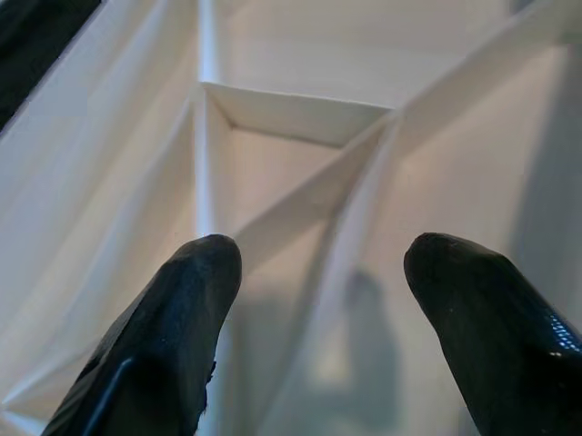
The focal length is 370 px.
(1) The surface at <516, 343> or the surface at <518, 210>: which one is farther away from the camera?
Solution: The surface at <518, 210>
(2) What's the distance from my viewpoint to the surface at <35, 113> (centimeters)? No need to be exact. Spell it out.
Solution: Twenty centimetres
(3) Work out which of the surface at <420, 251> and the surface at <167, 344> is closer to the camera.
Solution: The surface at <167, 344>
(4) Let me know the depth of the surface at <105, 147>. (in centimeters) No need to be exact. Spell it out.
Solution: Eighteen centimetres
